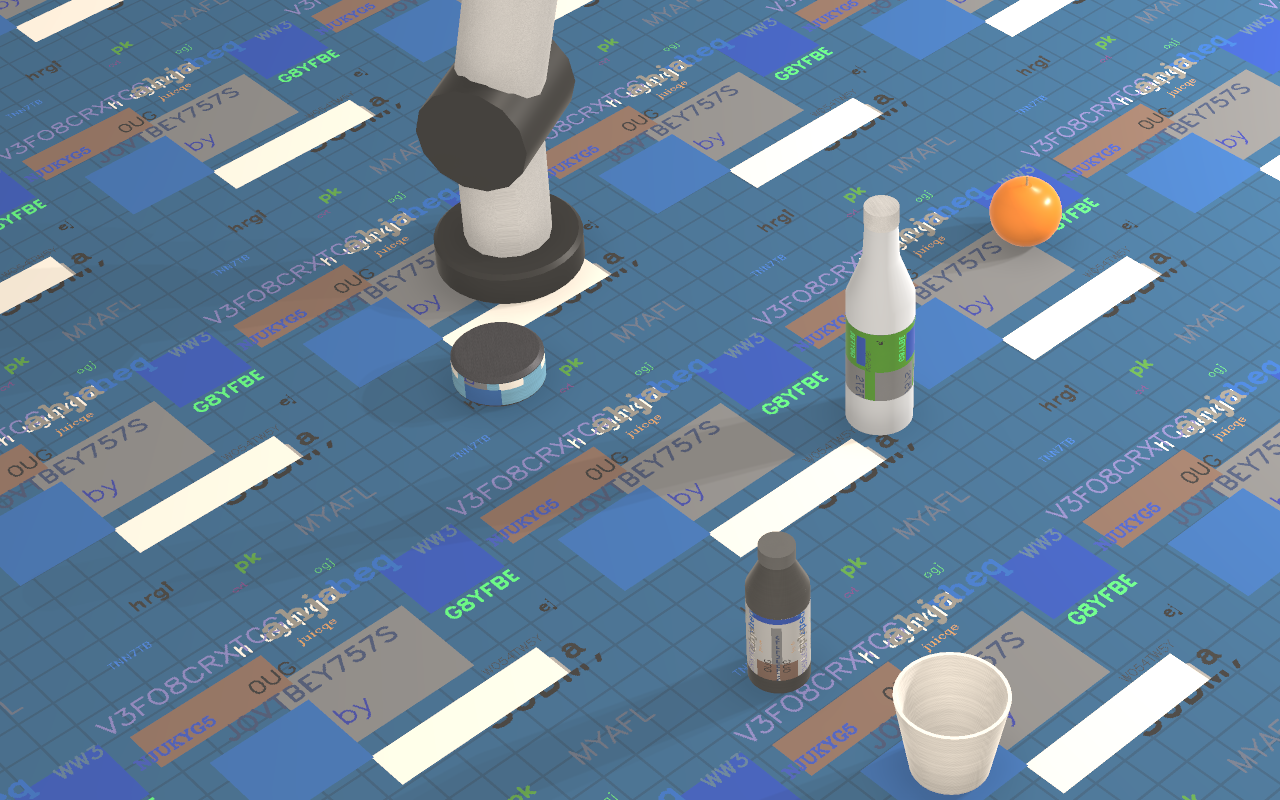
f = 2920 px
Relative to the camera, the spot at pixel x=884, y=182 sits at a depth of 2.85 m.
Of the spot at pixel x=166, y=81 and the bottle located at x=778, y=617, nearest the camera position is the bottle located at x=778, y=617.
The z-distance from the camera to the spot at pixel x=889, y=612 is 2.41 m.
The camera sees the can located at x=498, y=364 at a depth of 2.61 m.
